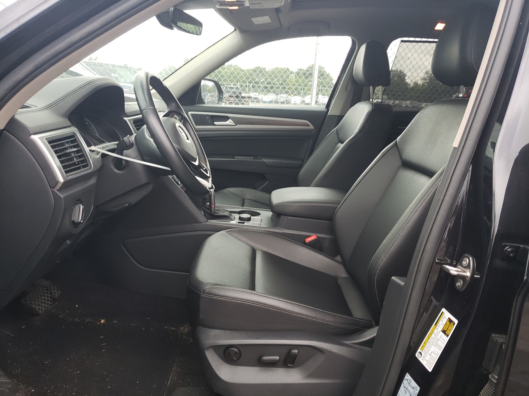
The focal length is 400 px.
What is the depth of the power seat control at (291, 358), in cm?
94.6
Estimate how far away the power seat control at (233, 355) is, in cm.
94.4
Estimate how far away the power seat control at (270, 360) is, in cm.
94.8
